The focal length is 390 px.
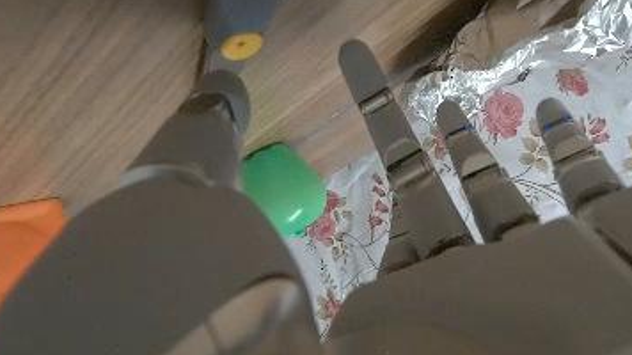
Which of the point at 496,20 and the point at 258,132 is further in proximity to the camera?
the point at 258,132

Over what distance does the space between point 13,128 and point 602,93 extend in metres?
0.561

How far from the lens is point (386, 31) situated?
0.240m

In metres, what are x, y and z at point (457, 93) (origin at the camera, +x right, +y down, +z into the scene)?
(0.117, -0.064, 0.305)

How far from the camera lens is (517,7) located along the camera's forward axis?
0.620ft

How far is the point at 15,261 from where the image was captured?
24.4cm

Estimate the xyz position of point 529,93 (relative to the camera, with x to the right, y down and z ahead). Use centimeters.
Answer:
(30.0, -10.8, 50.0)

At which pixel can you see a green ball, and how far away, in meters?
[279,189], 0.336 meters

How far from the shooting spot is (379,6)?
20.8 centimetres

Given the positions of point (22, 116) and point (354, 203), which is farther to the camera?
point (354, 203)

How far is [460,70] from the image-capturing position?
23.3 centimetres

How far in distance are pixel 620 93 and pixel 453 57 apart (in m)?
0.361

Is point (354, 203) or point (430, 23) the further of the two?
point (354, 203)

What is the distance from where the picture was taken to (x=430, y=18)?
0.253 metres

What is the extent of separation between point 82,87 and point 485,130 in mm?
505

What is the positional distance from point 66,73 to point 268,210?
192mm

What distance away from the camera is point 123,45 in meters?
0.159

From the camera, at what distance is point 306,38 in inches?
8.18
